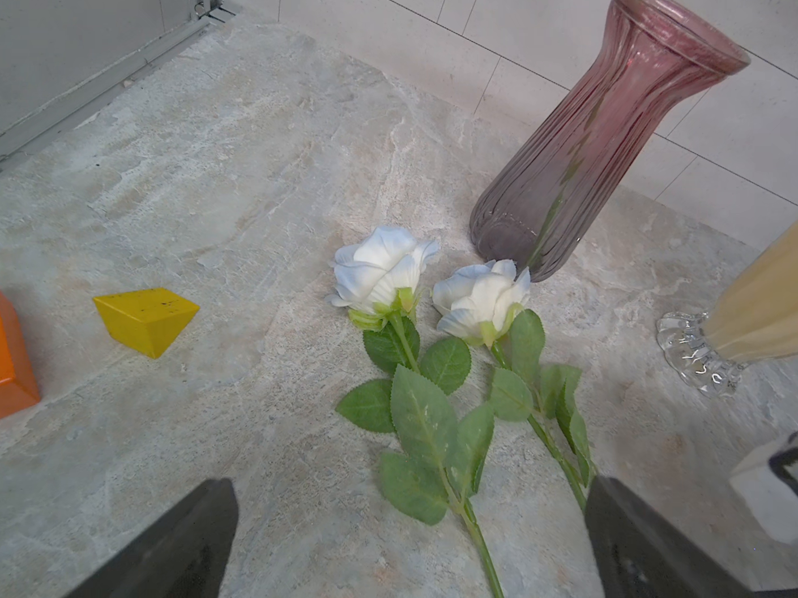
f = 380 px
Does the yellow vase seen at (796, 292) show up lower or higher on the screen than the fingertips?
higher

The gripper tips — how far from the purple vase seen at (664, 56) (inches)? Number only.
10.8

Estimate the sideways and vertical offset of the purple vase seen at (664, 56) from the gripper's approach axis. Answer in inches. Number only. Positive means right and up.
[6.1, 3.7]

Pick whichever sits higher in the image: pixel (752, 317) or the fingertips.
pixel (752, 317)

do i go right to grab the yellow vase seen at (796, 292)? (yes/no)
yes

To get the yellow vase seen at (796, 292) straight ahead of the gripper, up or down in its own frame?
down

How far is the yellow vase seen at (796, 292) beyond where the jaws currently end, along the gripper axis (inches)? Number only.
7.8

